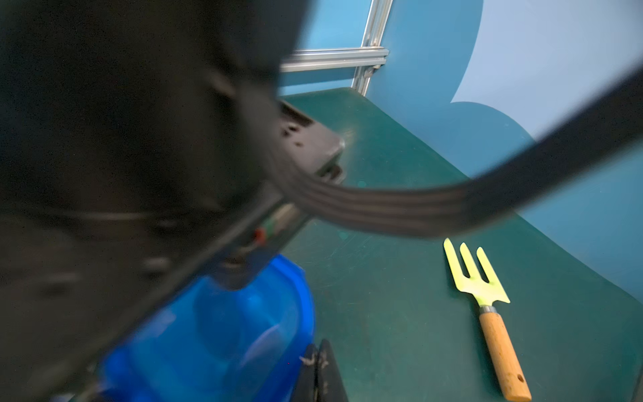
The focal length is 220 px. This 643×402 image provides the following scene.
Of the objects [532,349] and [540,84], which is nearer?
[532,349]

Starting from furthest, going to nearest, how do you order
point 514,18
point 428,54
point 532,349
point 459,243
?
point 428,54 → point 514,18 → point 459,243 → point 532,349

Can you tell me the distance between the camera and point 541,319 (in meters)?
0.291

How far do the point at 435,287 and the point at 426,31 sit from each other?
0.493 meters

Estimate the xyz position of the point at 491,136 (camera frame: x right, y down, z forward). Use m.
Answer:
(0.335, -0.148, 0.433)

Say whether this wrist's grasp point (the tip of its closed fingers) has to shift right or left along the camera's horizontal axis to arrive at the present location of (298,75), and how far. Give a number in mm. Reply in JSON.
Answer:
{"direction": "left", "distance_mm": 42}

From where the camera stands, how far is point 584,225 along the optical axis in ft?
1.189

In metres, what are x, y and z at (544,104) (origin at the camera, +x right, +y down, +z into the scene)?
(0.371, -0.176, 0.368)

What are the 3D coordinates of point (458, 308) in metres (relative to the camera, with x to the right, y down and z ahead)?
(0.177, 0.103, 0.281)

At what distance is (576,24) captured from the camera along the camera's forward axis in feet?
1.061

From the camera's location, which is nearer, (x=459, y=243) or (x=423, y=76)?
(x=459, y=243)

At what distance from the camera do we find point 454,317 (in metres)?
0.273

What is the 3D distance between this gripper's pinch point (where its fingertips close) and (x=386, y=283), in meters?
0.209

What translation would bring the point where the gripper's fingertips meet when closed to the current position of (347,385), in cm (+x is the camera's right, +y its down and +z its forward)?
(3.0, 9.8, 12.0)

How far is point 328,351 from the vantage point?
0.087 metres

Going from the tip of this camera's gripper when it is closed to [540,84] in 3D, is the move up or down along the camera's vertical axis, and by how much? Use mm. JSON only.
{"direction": "up", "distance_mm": 255}

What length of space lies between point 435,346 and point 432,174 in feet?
0.976

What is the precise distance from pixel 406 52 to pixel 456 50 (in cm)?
11.2

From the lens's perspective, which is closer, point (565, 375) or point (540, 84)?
point (565, 375)

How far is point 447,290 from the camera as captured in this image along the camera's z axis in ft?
0.959

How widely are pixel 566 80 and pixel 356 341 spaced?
18.73 inches

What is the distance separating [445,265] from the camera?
0.315 metres

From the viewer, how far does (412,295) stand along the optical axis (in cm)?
28.0

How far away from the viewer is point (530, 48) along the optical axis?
363 mm

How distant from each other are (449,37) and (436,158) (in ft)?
0.718

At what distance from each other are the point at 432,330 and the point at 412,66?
1.701 feet

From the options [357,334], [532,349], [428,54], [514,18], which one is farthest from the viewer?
[428,54]
